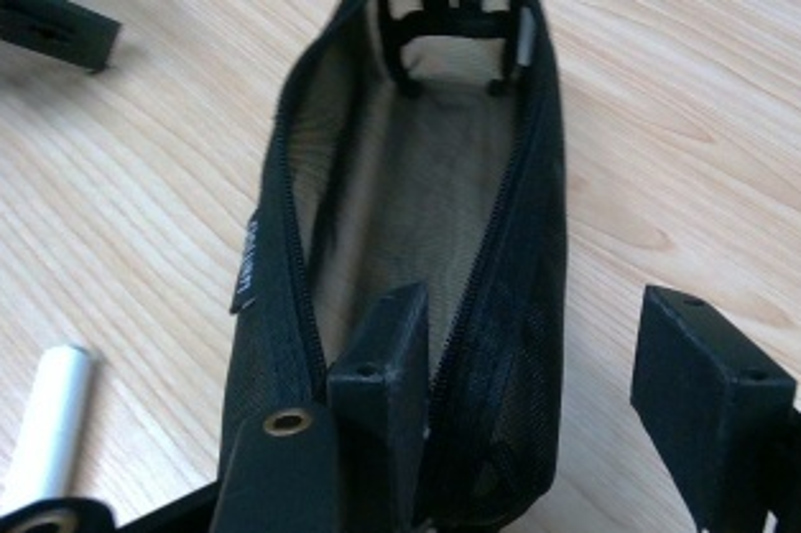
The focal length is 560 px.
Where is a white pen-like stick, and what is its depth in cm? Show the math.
Position in the image: (42, 465)
Edges: (24, 425), (76, 438)
Apparent size = sqrt((76 - 24)^2 + (438 - 425)^2) = 54 px
True size: about 1.6 cm
Depth = focal length * true size / apparent size = 560 * 1.6 / 54 = 16.6 cm
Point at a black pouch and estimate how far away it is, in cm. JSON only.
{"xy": [414, 177], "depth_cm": 21.9}
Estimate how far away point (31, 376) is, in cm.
17.4
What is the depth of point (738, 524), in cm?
7.7
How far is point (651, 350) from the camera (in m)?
0.098
